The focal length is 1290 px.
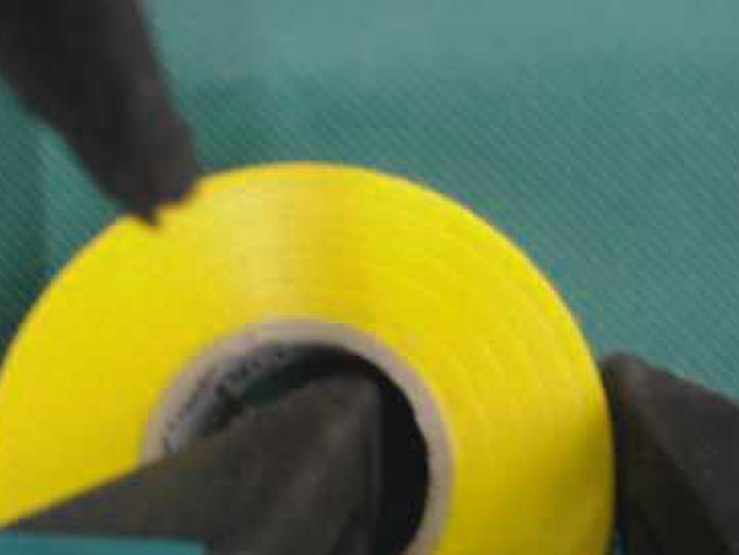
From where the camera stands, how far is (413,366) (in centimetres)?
14.5

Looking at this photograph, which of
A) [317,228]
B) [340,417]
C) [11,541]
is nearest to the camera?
[11,541]

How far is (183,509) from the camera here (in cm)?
9.0

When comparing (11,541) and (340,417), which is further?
(340,417)

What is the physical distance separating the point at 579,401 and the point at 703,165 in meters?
0.036

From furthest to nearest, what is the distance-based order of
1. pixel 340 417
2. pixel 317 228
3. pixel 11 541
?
pixel 317 228 → pixel 340 417 → pixel 11 541

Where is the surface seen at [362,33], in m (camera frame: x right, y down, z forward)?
(-0.001, -0.031, 0.166)

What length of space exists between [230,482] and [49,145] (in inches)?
3.30

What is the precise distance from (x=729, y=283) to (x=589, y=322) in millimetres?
18

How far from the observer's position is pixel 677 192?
15.9 cm

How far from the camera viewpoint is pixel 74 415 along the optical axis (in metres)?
0.148

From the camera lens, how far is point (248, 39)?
16.7 cm

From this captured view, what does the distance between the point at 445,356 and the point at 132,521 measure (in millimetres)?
62

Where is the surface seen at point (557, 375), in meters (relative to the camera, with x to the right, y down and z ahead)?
(0.021, 0.011, 0.144)

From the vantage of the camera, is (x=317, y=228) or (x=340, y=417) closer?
(x=340, y=417)

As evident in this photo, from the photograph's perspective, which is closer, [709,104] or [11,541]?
[11,541]

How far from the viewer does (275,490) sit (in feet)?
0.313

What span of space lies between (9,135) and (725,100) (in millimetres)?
91

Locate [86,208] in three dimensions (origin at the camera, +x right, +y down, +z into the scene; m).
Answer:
(-0.036, -0.009, 0.166)

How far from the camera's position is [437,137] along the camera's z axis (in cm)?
16.3

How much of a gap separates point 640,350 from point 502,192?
0.026m

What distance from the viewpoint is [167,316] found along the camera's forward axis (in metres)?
0.148

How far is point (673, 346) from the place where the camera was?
0.513 ft
